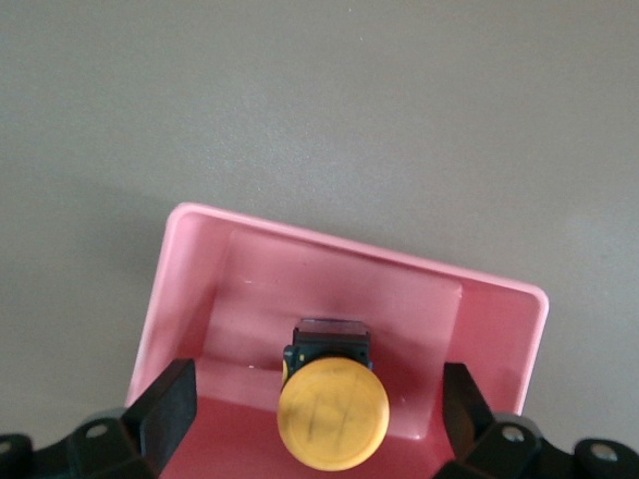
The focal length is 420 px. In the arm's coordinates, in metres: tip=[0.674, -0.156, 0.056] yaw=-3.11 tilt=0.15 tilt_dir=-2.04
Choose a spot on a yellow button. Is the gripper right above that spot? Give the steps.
Yellow button: pixel (332, 403)
Where the gripper would land: (323, 372)
Offset right in the picture ≈ 0.003 m
Offset up in the picture ≈ -0.002 m
Picture right, in the arm's axes = (cos(yaw), sin(yaw)) = (cos(-3.11), sin(-3.11)) = (-1.000, -0.032)
Picture up, in the arm's axes = (-sin(yaw), cos(yaw)) = (0.032, -1.000)
Move = offset right · picture right + offset up · picture up = 0.003 · (-1.000, -0.032) + (-0.002) · (0.032, -1.000) = (-0.003, 0.002) m
New position = tip + move = (0.674, -0.156) + (-0.003, 0.002) = (0.671, -0.154) m
Distance to move = √((-0.003)² + 0.002²) = 0.004 m
Lined up (within 0.02 m)? 0.004 < 0.02, so yes
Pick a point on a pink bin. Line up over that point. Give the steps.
Pink bin: pixel (237, 278)
Where the gripper would land: (323, 372)
Offset right in the picture ≈ -0.043 m
Offset up in the picture ≈ 0.030 m
Picture right, in the arm's axes = (cos(yaw), sin(yaw)) = (cos(-3.11), sin(-3.11)) = (-1.000, -0.032)
Picture up, in the arm's axes = (-sin(yaw), cos(yaw)) = (0.032, -1.000)
Move = offset right · picture right + offset up · picture up = -0.043 · (-1.000, -0.032) + 0.030 · (0.032, -1.000) = (0.044, -0.029) m
New position = tip + move = (0.674, -0.156) + (0.044, -0.029) = (0.718, -0.185) m
Distance to move = √(0.044² + (-0.029)²) = 0.053 m
Lined up before moving (within 0.02 m)? 0.053 ≥ 0.02, so no
